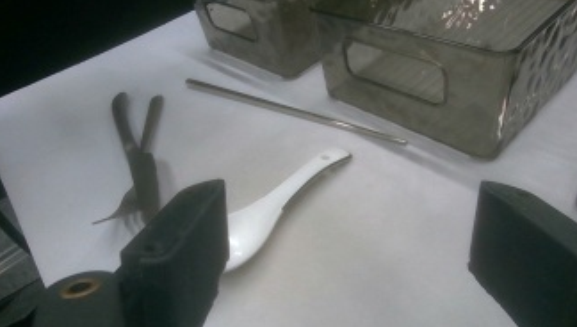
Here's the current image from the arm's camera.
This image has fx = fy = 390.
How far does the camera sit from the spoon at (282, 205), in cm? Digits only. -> 23.7
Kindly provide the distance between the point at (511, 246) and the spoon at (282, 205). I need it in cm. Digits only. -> 16.6
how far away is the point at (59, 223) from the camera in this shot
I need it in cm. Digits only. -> 29.0
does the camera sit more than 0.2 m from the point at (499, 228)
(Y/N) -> N.
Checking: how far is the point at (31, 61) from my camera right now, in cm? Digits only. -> 114.1
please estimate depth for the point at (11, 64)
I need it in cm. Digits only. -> 112.9
